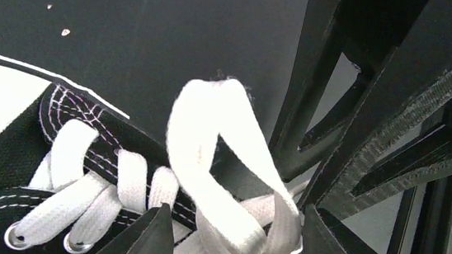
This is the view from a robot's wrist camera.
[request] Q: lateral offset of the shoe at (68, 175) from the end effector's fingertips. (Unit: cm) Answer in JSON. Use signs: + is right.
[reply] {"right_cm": -5.5}
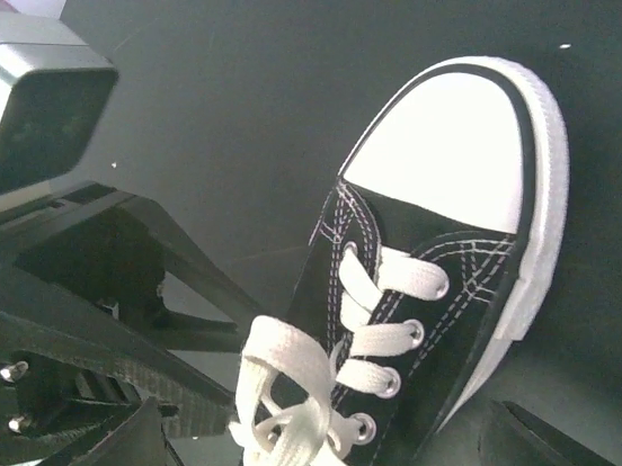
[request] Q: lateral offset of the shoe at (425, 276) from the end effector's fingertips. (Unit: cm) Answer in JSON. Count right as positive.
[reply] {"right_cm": 3.0}
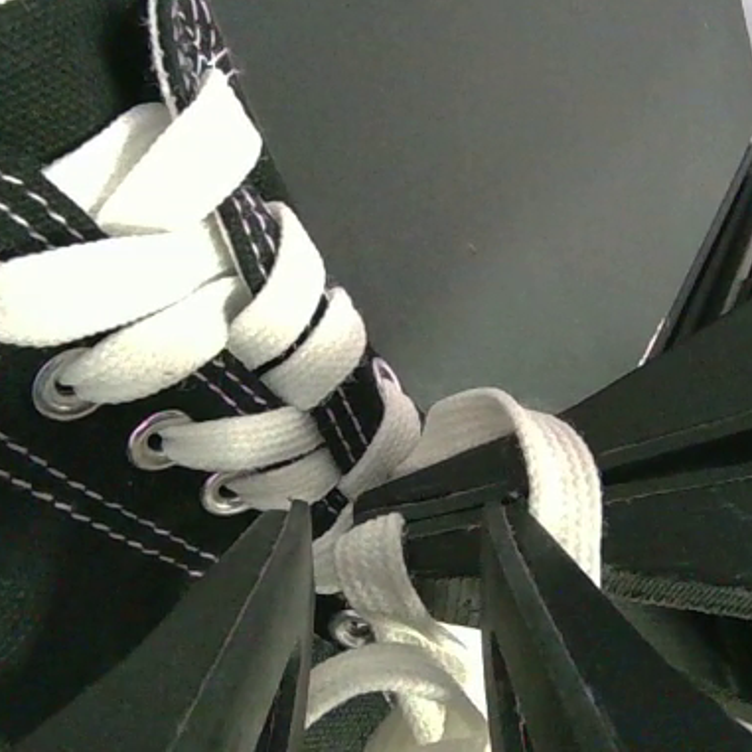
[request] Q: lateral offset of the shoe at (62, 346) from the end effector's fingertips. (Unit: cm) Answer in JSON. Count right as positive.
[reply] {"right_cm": -3.7}
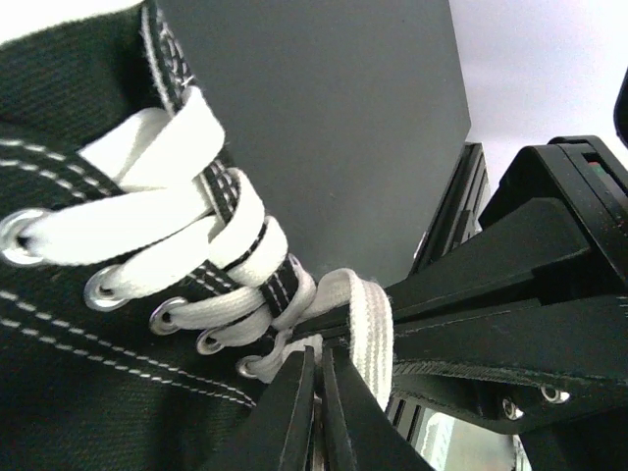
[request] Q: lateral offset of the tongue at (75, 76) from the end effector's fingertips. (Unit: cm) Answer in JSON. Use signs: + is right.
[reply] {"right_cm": -3.8}
